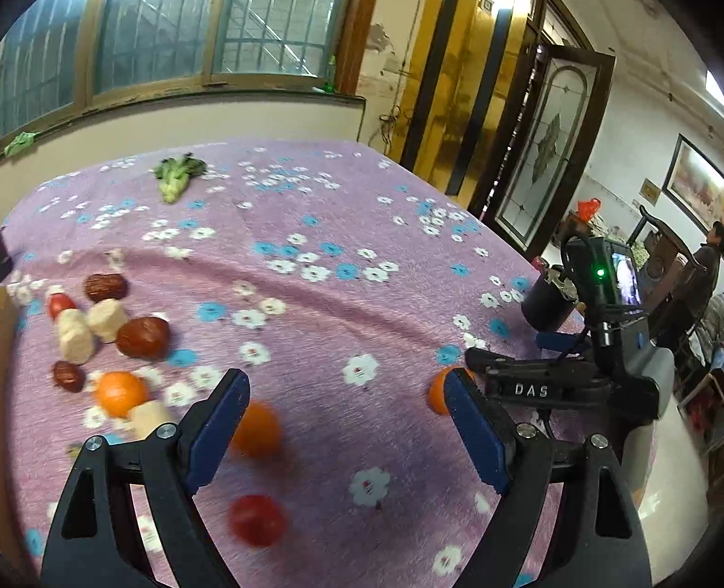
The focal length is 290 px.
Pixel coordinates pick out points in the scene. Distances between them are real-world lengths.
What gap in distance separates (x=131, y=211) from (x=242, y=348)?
29.8cm

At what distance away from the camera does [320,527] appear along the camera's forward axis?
0.374 feet

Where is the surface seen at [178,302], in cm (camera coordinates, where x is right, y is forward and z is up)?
(-15.0, 20.0, -0.7)

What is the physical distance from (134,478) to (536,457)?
4.57 inches

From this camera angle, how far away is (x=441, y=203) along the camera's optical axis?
47.9 centimetres

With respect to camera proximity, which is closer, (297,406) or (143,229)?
(297,406)

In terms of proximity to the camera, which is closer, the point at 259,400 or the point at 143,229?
the point at 259,400

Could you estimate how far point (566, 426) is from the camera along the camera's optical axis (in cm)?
18.9

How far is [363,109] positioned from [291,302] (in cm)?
141.3

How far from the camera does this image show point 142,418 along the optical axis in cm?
10.9

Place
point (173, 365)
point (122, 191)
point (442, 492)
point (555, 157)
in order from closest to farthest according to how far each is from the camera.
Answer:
point (442, 492) → point (173, 365) → point (122, 191) → point (555, 157)

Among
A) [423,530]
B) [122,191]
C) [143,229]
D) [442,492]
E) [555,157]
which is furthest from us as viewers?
[555,157]

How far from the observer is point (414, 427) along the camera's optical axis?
0.172 m

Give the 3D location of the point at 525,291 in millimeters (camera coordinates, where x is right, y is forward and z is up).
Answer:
(217, 334, 4)

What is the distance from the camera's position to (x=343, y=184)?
45.8 cm

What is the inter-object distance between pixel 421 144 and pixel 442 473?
1.488 meters

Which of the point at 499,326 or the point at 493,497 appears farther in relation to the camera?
the point at 499,326

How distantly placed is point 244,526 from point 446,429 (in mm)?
141

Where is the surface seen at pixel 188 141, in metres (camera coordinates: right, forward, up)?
(-0.741, 0.944, 0.670)

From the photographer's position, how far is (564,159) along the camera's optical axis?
152.0 cm

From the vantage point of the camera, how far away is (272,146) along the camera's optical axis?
573 mm

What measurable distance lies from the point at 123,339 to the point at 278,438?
12.4 centimetres

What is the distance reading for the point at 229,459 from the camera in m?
0.131
